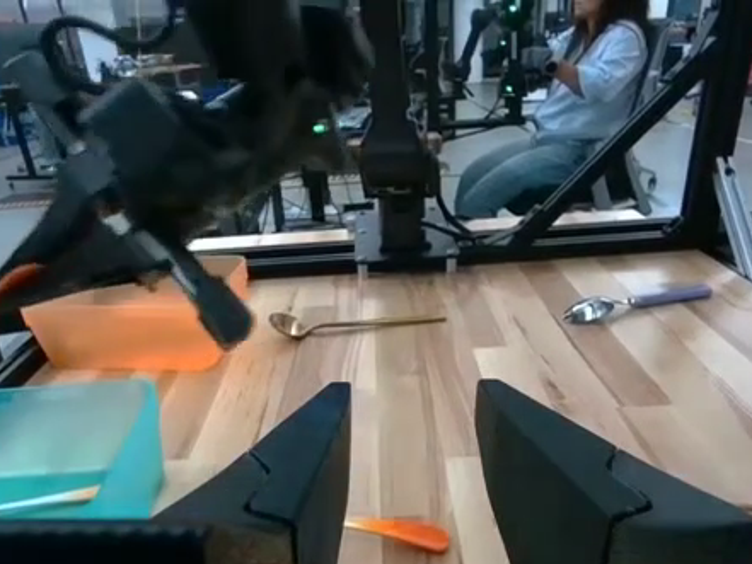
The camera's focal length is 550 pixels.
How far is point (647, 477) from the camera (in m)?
0.067
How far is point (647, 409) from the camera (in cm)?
40.1
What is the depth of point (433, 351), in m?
0.497
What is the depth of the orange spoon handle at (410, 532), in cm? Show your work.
True size ≈ 5.1 cm
Edges: (362, 518), (447, 543)
Apparent size = sqrt((447 - 362)^2 + (543 - 518)^2) = 89 px
Distance from the camera = focal length * true size / apparent size = 550 * 5.1 / 89 = 31.5 cm
